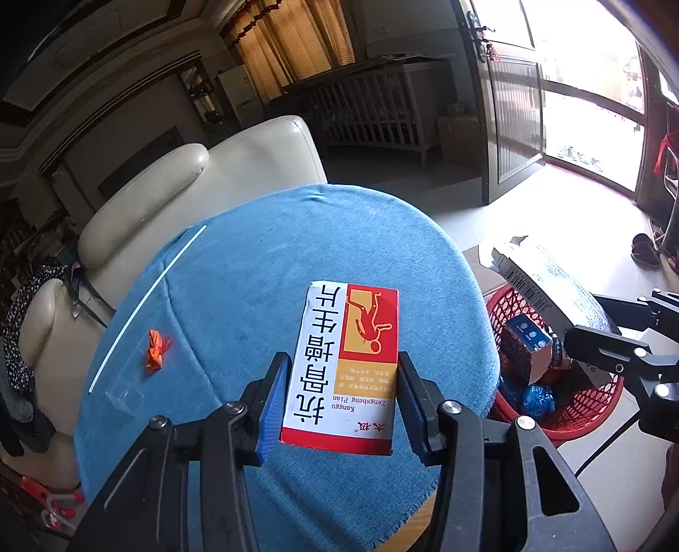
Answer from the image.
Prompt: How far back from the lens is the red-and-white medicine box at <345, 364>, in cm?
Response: 10.9 cm

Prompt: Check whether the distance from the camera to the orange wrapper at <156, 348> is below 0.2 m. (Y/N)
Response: N

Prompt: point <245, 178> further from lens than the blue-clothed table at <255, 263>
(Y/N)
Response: Y

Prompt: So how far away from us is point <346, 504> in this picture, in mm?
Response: 168 mm

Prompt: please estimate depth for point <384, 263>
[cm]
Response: 34.8 cm

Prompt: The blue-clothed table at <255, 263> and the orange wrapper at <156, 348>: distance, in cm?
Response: 23.4 cm

